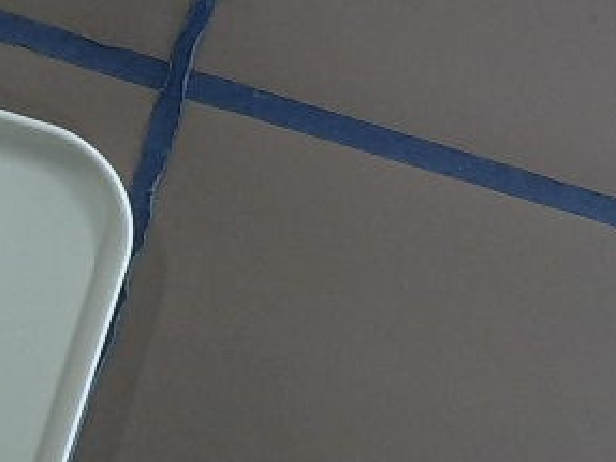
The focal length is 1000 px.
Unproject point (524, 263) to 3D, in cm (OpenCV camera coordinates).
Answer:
(7.6, 1.1, 34.7)

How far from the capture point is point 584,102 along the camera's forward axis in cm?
35.2

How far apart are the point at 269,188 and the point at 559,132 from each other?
0.345 ft

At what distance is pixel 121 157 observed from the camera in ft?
1.09

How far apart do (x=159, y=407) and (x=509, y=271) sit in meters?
0.13

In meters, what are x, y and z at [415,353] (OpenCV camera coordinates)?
(0.037, 0.042, 0.342)

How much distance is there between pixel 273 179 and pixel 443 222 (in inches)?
2.37

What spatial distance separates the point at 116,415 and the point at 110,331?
27 millimetres

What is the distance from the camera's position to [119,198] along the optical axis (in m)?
0.33

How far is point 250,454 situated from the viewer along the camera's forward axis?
33.5 centimetres

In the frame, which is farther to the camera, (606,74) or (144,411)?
(606,74)

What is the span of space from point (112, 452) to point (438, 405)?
109 mm

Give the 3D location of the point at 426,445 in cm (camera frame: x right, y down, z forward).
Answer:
(4.0, 7.4, 34.1)

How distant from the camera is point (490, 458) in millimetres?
343

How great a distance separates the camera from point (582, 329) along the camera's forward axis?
34.8cm

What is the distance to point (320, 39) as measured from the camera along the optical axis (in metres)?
0.34

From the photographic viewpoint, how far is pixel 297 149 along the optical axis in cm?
34.0

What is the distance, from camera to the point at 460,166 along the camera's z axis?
1.134ft

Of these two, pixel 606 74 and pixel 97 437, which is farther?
pixel 606 74

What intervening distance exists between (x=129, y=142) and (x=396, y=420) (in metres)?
0.13
